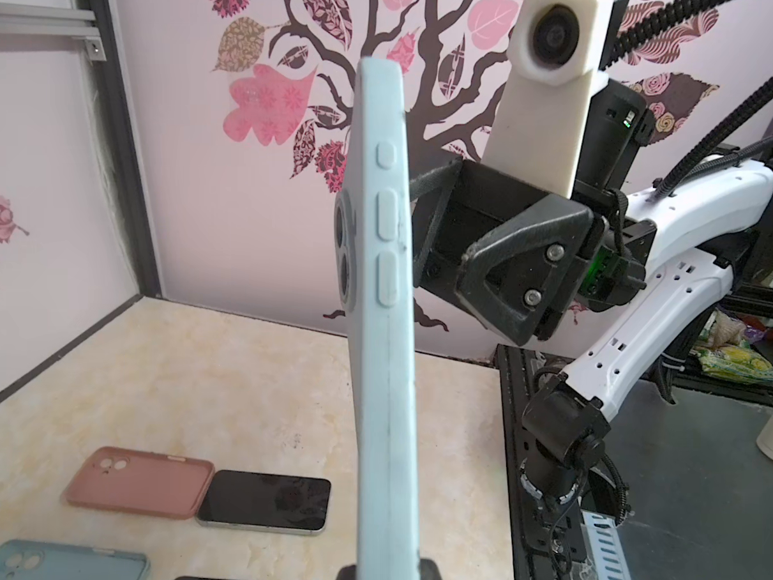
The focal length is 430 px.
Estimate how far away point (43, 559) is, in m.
0.432
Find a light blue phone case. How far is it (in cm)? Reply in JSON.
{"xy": [371, 201], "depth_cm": 7.9}
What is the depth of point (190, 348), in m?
0.736
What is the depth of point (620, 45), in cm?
19.1
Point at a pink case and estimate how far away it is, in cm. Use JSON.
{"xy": [125, 481], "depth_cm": 51.1}
